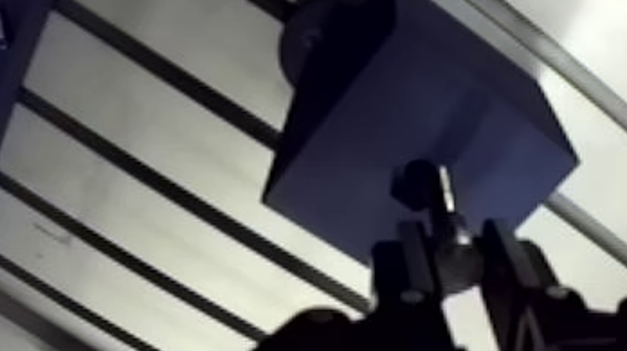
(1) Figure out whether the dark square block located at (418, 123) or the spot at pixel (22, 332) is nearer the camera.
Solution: Checking the spot at pixel (22, 332) against the dark square block located at (418, 123), the one with less depth is the dark square block located at (418, 123).
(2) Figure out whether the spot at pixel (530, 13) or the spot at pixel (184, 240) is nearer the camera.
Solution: Checking the spot at pixel (184, 240) against the spot at pixel (530, 13), the one with less depth is the spot at pixel (530, 13).
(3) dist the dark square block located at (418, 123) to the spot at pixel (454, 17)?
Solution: distance from the dark square block located at (418, 123) to the spot at pixel (454, 17) is roughly 7.3 cm
